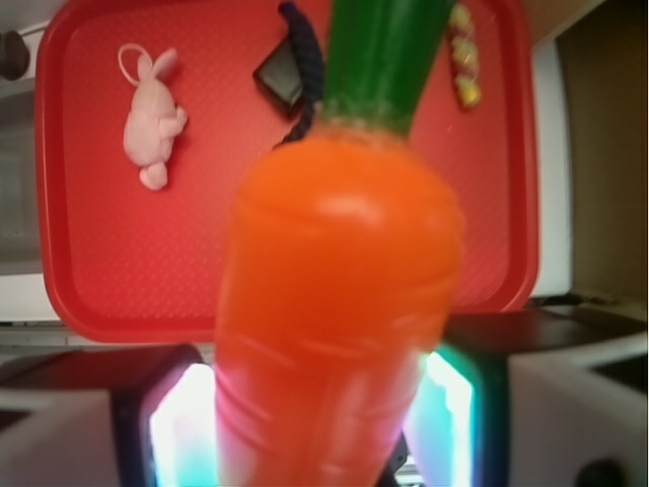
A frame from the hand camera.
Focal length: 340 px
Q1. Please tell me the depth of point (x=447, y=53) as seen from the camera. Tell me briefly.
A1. Seen from the camera, point (x=447, y=53) lies at a depth of 0.256 metres.

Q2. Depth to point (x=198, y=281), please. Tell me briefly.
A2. The distance between the lens and point (x=198, y=281) is 0.279 metres.

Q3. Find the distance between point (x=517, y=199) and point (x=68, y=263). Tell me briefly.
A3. The distance of point (x=517, y=199) from point (x=68, y=263) is about 0.378 metres.

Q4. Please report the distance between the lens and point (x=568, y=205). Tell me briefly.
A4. The range from the camera to point (x=568, y=205) is 0.266 metres.

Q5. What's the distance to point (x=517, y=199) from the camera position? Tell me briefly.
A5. Measured from the camera, point (x=517, y=199) is 0.259 metres away.

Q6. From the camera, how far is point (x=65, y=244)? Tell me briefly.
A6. Point (x=65, y=244) sits 0.276 metres from the camera.

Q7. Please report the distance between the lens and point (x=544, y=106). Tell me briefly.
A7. The range from the camera to point (x=544, y=106) is 0.260 metres.

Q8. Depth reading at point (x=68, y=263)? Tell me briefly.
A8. Point (x=68, y=263) lies at roughly 0.279 metres from the camera.

